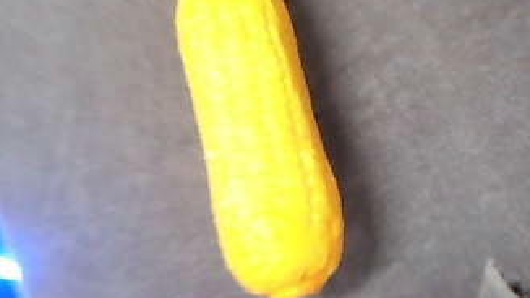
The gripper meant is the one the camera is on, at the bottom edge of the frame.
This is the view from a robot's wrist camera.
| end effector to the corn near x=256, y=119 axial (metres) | 0.102 |
